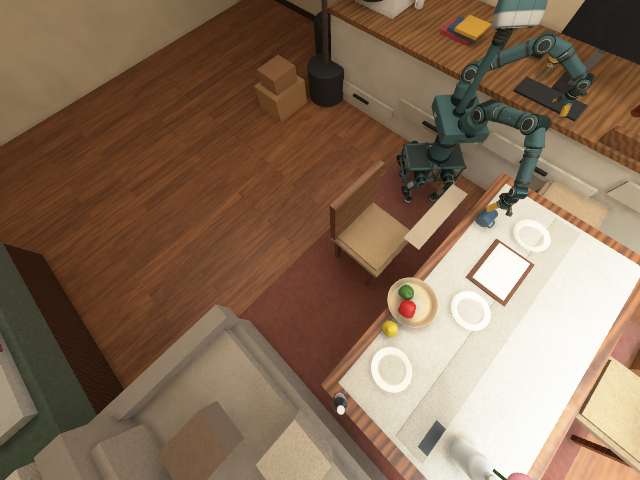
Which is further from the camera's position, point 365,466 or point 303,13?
point 303,13

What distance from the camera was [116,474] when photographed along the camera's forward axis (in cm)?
120.5

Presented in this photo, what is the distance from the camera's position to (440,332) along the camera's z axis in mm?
1417

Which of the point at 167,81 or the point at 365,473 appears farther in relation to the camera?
the point at 167,81

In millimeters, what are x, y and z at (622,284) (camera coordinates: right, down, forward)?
(1748, 257, 1457)

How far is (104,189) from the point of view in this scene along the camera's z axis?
2876 mm

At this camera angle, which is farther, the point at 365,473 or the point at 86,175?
the point at 86,175

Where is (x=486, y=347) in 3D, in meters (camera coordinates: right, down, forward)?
(0.907, 0.585, 1.373)

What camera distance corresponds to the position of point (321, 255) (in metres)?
2.428

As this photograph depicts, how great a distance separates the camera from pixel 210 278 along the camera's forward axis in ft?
7.951

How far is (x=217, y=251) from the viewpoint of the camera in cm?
252.2

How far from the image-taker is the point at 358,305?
224.0 cm

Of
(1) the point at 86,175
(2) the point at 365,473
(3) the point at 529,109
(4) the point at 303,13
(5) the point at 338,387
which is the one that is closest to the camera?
(5) the point at 338,387

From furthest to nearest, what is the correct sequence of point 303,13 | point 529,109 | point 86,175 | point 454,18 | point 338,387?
point 303,13 → point 86,175 → point 454,18 → point 529,109 → point 338,387

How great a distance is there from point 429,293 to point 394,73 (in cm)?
213.3

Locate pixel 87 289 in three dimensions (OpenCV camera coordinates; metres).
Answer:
(-2.260, 0.481, 2.450)

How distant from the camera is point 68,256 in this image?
2.591 meters

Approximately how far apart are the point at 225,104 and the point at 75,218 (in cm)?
216.1

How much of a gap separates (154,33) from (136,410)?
464.3cm

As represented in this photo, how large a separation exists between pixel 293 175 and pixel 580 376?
104.01 inches

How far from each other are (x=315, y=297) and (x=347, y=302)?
29.1 cm

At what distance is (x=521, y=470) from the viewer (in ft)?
3.876

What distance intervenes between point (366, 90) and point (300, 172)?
1.174 m
